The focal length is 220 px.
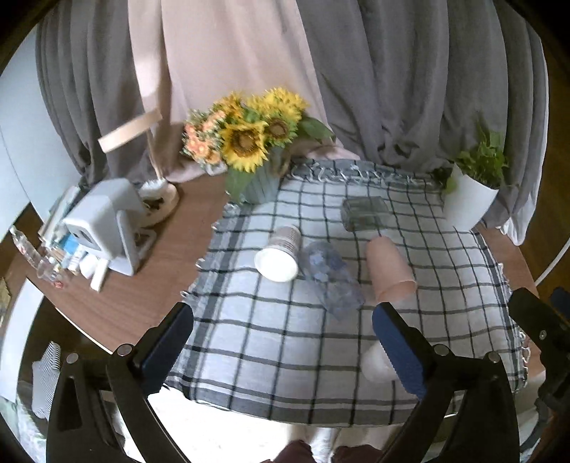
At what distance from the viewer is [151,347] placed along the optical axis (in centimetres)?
6.8

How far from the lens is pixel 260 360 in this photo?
0.972ft

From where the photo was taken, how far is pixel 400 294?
33.4 cm

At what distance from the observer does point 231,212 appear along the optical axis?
0.532m

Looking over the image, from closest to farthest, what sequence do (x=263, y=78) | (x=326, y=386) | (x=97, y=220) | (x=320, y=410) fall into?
(x=320, y=410)
(x=326, y=386)
(x=97, y=220)
(x=263, y=78)

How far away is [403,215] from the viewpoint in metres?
0.488

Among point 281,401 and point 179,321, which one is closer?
point 179,321

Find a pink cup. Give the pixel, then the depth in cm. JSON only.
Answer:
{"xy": [390, 270], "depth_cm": 31.2}

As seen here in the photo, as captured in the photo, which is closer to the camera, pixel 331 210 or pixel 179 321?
pixel 179 321

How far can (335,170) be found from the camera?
23.26 inches

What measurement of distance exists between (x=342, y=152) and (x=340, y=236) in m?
0.308

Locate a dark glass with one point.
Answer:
(365, 213)

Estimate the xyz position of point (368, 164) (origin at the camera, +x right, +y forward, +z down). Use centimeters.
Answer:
(25.1, 57.8, -22.7)

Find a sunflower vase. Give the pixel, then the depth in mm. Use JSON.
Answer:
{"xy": [249, 160], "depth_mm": 372}

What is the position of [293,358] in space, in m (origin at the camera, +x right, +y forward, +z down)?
(0.015, 0.296, 0.175)

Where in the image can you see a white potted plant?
(470, 192)

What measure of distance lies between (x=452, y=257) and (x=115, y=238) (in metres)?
0.730

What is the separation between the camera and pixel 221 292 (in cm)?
38.0

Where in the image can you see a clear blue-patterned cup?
[329, 276]

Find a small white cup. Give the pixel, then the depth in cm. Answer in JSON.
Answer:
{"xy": [374, 363], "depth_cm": 24.1}

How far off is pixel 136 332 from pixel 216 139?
391 mm

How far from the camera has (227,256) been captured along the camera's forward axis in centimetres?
43.7

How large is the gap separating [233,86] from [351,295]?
53.6cm
